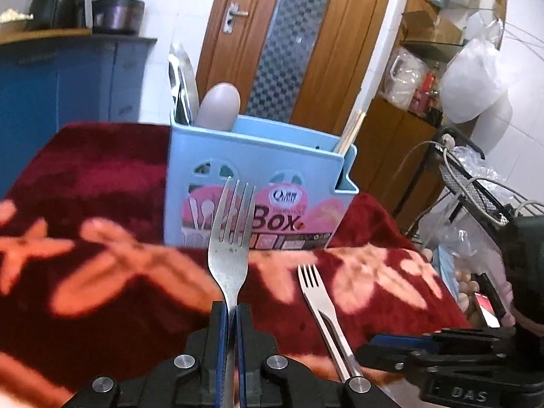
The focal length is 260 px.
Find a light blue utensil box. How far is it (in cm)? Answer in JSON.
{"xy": [307, 190], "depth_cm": 22.5}
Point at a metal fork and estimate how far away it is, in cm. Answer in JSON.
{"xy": [228, 250], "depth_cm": 13.7}
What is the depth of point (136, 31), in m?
0.928
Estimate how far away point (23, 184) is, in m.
0.245
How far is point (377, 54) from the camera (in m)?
1.007
